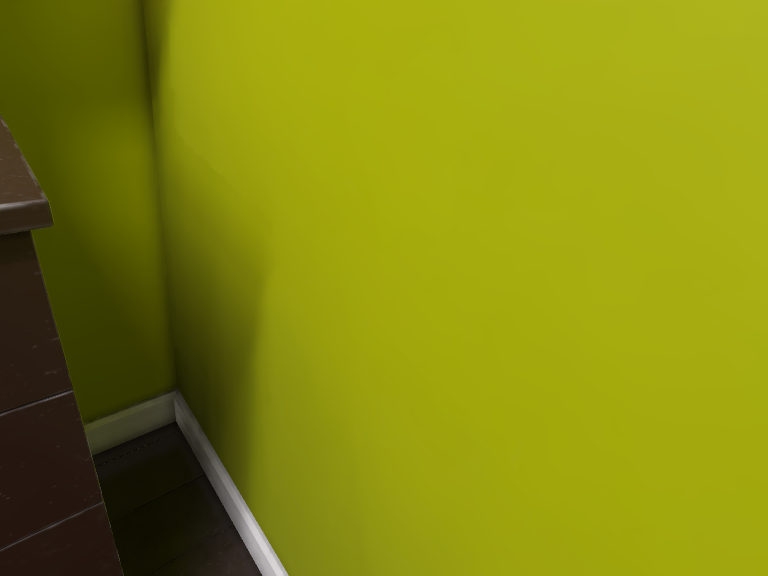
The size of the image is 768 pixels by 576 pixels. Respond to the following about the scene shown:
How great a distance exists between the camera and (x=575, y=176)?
27.4 centimetres

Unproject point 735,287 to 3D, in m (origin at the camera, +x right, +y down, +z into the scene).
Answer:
(0.165, 0.000, 0.228)

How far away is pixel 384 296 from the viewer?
439 millimetres

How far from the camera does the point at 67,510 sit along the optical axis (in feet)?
1.701

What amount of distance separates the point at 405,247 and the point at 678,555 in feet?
0.888

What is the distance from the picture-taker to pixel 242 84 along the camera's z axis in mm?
537

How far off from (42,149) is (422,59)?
65.4cm

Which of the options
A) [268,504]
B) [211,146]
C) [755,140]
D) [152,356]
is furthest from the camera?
[152,356]

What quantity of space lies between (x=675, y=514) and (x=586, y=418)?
6.8cm

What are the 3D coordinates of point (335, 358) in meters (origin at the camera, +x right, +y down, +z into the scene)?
(-0.054, 0.078, 0.537)

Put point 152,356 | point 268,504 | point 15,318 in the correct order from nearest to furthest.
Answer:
point 15,318 → point 268,504 → point 152,356

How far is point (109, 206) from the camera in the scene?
82.3 centimetres

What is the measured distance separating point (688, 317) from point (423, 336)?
0.675 feet

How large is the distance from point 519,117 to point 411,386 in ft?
0.824

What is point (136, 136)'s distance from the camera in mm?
789

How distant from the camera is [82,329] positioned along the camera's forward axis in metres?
0.917

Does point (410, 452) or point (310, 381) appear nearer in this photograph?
point (410, 452)

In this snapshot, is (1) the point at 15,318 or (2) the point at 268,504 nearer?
(1) the point at 15,318

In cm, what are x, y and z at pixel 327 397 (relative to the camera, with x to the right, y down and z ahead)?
(-6.7, 13.0, 57.6)

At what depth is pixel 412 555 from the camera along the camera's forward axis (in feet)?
1.707

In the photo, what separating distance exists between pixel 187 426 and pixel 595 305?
3.478 feet

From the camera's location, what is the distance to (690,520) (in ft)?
0.900

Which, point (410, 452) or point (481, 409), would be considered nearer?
point (481, 409)
